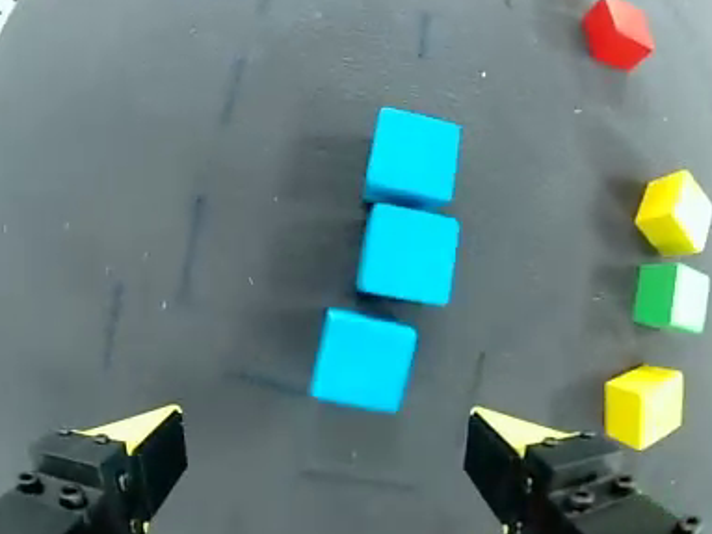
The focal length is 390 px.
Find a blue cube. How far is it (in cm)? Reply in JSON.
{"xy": [367, 354], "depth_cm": 12.7}
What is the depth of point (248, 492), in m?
0.155
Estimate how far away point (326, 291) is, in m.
0.159
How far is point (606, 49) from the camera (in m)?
0.147
